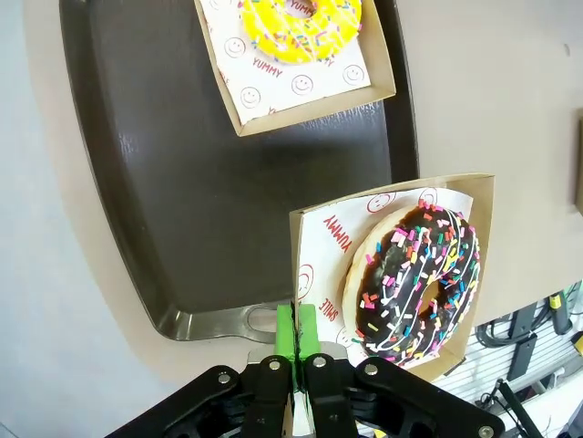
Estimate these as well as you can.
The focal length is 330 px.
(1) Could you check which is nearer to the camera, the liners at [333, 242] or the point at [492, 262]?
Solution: the liners at [333, 242]
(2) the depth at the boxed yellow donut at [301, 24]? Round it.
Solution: 21cm
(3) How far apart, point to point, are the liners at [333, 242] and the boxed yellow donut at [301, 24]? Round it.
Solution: 17cm
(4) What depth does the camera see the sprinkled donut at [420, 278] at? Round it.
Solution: 16cm
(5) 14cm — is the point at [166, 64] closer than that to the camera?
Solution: no
